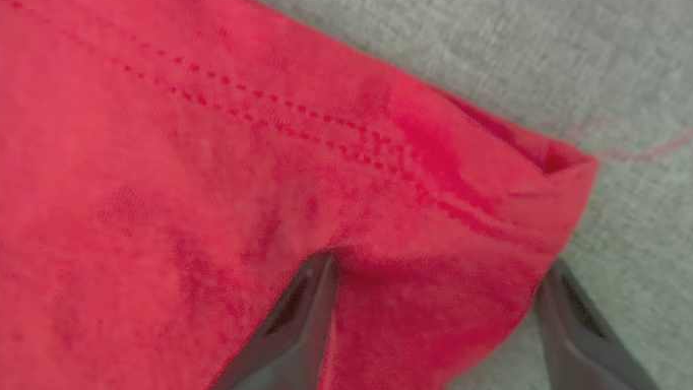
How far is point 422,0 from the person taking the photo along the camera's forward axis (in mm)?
104

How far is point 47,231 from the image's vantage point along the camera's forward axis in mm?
129

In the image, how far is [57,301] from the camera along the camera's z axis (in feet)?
0.42

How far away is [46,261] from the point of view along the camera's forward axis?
5.09 inches

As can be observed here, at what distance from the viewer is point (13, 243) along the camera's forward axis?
0.13m

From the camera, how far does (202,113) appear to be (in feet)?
0.38

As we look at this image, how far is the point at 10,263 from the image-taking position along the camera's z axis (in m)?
0.13
